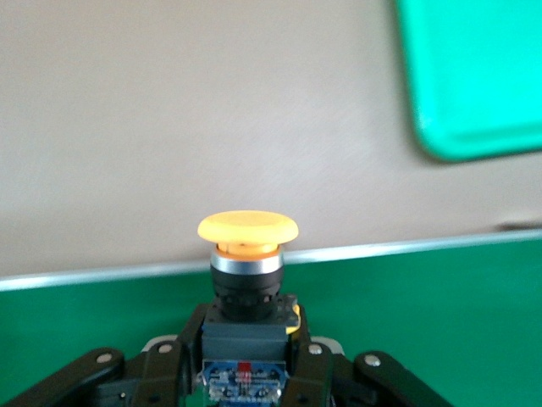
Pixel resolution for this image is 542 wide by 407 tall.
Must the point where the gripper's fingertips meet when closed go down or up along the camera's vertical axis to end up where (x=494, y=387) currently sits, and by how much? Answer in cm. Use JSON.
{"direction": "down", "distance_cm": 4.7}

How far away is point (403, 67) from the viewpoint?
0.262m

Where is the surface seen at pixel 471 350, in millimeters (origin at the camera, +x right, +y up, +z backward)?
(116, -85, -190)

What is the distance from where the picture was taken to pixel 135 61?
0.264 metres

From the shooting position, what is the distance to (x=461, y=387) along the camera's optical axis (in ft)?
0.623

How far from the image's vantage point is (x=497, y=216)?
10.28 inches

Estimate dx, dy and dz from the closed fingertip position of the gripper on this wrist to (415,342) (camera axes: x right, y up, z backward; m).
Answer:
(0.094, -0.020, -0.026)

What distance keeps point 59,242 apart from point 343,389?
25.3 cm

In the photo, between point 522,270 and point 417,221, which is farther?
point 417,221

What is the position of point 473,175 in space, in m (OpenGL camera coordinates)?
(0.161, 0.024, -0.262)

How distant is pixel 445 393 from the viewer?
0.190 m

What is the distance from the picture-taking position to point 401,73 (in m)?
0.263

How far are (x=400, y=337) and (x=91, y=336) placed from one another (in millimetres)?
181

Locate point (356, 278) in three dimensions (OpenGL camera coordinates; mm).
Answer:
(49, -43, -190)

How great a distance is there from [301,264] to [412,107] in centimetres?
16.4

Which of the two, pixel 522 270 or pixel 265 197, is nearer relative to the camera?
pixel 522 270

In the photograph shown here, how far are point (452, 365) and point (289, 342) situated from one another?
12.4 cm

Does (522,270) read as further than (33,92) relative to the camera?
No

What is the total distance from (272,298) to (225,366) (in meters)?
0.031

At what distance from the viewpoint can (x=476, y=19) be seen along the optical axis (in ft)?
0.862

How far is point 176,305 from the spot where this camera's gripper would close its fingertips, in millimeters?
53

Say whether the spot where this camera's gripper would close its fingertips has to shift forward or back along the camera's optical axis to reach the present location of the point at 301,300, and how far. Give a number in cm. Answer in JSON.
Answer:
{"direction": "forward", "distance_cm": 2.7}

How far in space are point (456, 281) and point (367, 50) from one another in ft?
0.614

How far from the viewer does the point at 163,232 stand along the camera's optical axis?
0.263 meters

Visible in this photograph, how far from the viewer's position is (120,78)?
0.264 metres
